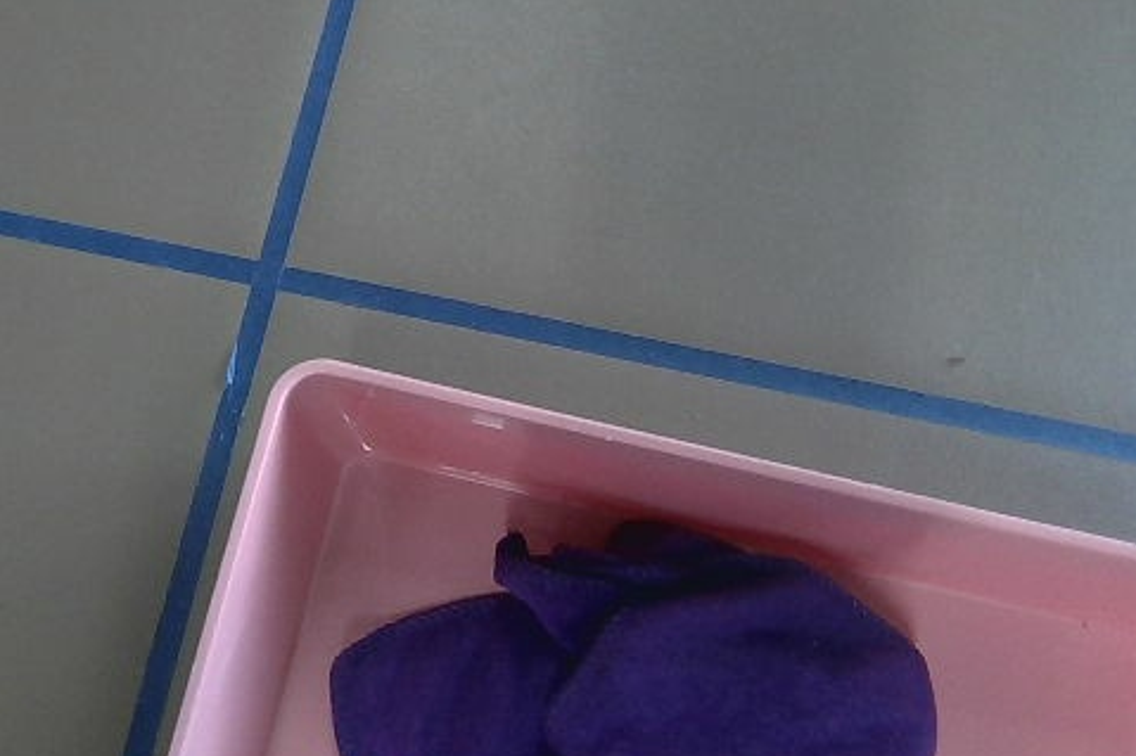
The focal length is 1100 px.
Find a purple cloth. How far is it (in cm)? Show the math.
Location: (677, 719)
Edge pixels: (335, 713), (933, 713)
Apparent span = 933 - 335 = 598 px
Actual span ≈ 19.1 cm
Distance from the camera = focal length * actual span / apparent span = 1100 * 19.1 / 598 = 35.1 cm
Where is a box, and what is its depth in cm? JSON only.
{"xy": [1066, 641], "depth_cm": 37.9}
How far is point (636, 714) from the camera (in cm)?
35.0
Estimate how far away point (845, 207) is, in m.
0.42
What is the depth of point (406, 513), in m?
0.39
